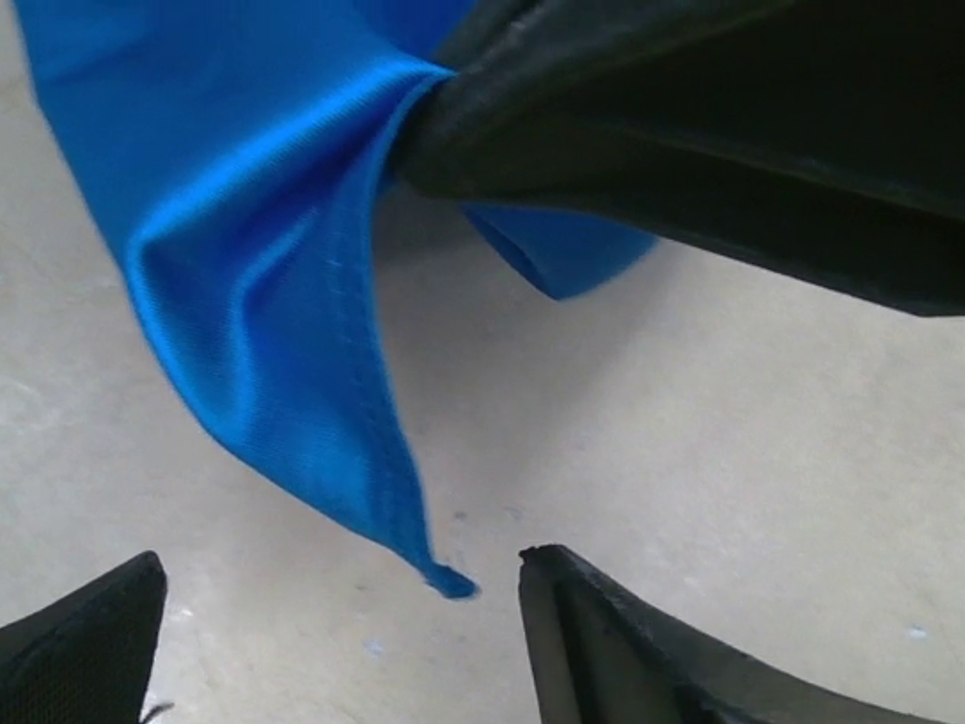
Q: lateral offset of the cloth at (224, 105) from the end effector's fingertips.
2.0 cm left

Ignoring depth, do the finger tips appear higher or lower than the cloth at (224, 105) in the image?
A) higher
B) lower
B

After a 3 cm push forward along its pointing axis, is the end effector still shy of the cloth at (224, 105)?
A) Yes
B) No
A

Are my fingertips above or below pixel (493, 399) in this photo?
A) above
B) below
B

